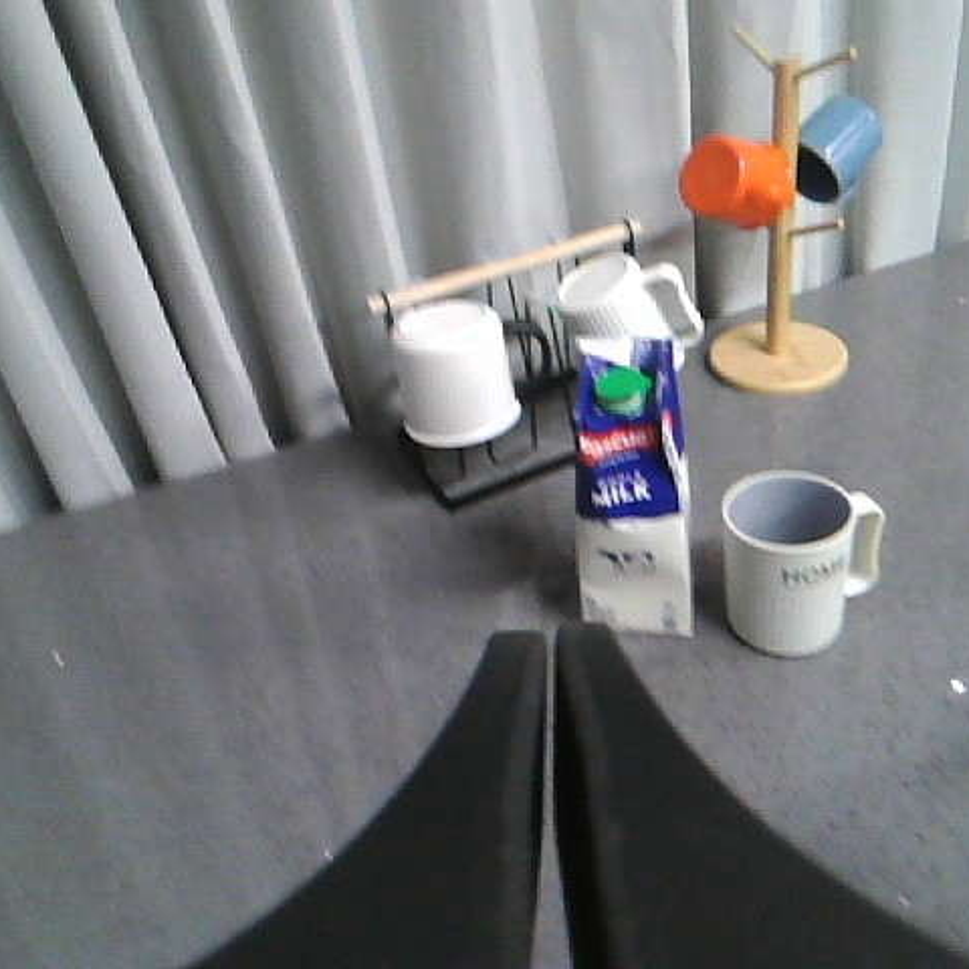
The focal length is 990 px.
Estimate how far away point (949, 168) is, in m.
1.102
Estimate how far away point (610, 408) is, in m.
0.601
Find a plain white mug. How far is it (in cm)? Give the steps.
Pixel: (792, 596)
Endpoints: (803, 471), (803, 655)
Span in the image = 655 - 471 = 184 px
Real span: about 12.2 cm
Distance from the camera = focal length * real span / span in the image = 990 * 12.2 / 184 = 65.6 cm
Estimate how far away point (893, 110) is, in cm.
102.0
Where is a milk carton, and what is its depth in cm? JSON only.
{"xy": [630, 465], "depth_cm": 61.3}
